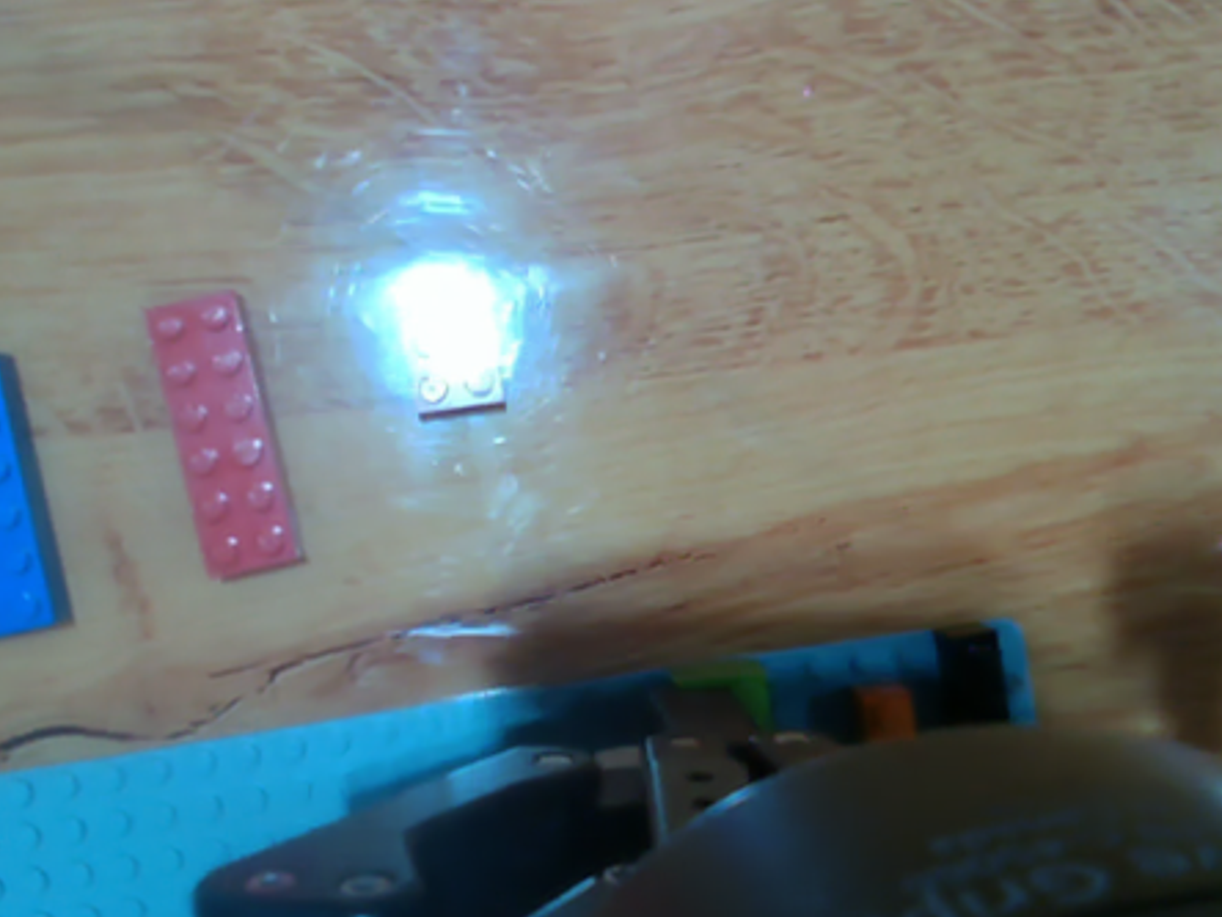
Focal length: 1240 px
Where should a text box go to avoid covering the red brick @ x=224, y=436, right or left?
=> right
Scanning the picture right to left like Arabic text, which would you reach first, the small pink brick @ x=463, y=386 or the red brick @ x=224, y=436?
=> the small pink brick
